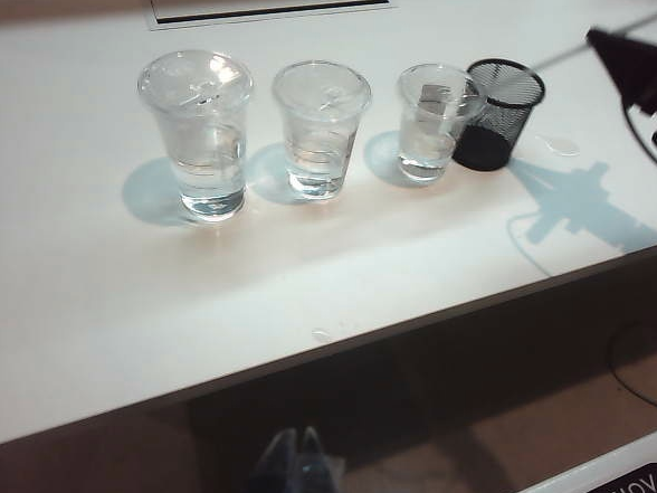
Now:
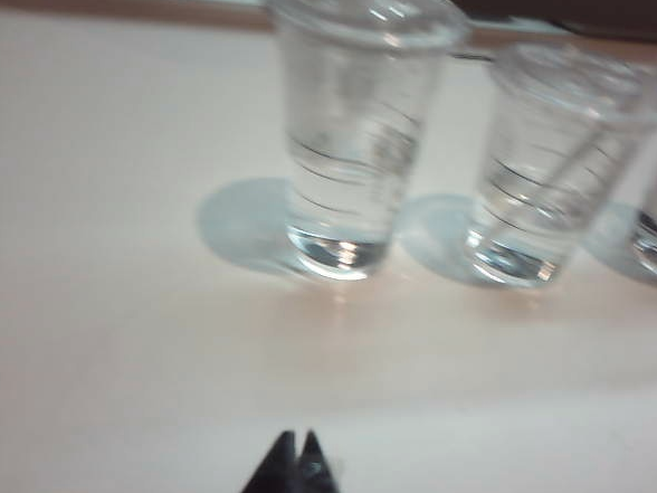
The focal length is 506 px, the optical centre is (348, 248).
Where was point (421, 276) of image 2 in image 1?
[265, 208]
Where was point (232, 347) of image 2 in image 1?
[164, 271]
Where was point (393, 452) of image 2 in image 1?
[254, 303]
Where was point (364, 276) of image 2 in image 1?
[231, 215]
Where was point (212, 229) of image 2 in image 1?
[133, 203]
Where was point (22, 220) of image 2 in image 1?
[15, 223]
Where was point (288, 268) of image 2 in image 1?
[185, 220]
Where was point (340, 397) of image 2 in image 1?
[225, 284]
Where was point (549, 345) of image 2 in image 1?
[335, 234]
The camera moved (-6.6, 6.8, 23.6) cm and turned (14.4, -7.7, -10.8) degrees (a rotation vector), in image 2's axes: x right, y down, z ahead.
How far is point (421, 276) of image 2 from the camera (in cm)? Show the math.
Match in image 1: (265, 208)
Lens distortion: small
With the camera's turn undone = (265, 208) rotated by (-14.4, 7.7, 10.8) degrees = (330, 327)
Disparity in x = 330 - 421 = -91 px
Pixels from centre = 330 - 348 = -18 px
Depth = (focal length * move right - pixels from centre * move ahead) / disparity = (506 * (-6.6) - (-18) * 23.6) / (-91) = (-3339.6 - (-424.8)) / (-91) = -2914.8 / (-91) = 32.0 cm
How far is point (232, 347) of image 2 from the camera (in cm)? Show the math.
Match in image 1: (164, 271)
Lens distortion: small
With the camera's turn undone = (164, 271) rotated by (-14.4, 7.7, 10.8) degrees = (220, 369)
Disparity in y = 369 - 347 = 22 px
Pixels from centre = 369 - 248 = 121 px
Depth = (focal length * move down - pixels from centre * move ahead) / disparity = (506 * 6.8 - 121 * 23.6) / 22 = (3440.8 - 2855.6) / 22 = 585.2 / 22 = 26.6 cm
